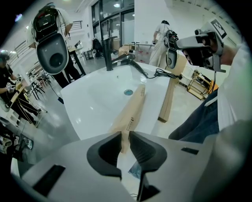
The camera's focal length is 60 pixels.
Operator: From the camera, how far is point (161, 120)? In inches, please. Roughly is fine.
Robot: 34in
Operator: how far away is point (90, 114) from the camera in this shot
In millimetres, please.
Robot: 164mm
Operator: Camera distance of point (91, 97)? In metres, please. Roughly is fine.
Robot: 0.22m
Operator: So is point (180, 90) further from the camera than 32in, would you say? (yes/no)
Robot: yes
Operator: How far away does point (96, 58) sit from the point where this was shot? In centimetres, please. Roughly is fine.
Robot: 340cm
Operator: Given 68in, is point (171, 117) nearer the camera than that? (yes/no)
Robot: yes
